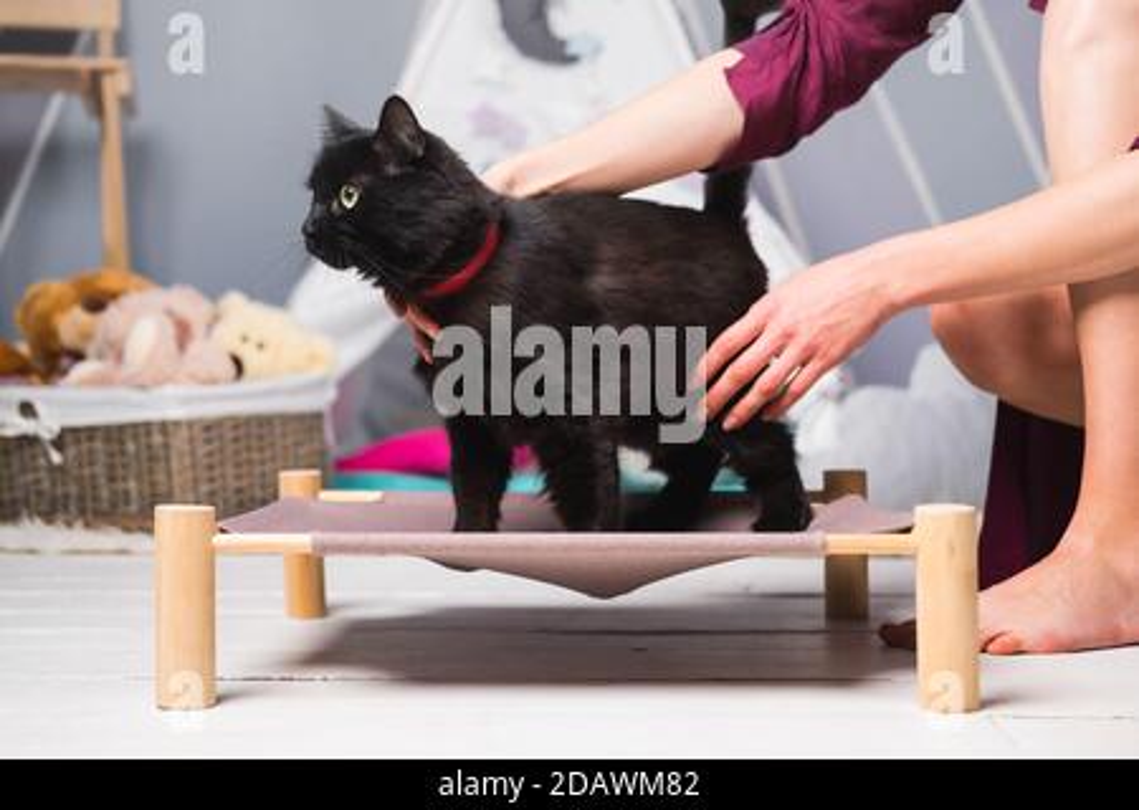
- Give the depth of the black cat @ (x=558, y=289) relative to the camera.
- approximately 188.8 cm
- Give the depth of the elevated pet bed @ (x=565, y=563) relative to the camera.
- approximately 175.2 cm
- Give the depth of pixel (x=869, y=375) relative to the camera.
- approximately 327.1 cm
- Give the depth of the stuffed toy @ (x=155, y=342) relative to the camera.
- approximately 286.0 cm
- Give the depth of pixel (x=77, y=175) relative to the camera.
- approximately 336.6 cm
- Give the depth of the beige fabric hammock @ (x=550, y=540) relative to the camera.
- approximately 170.3 cm
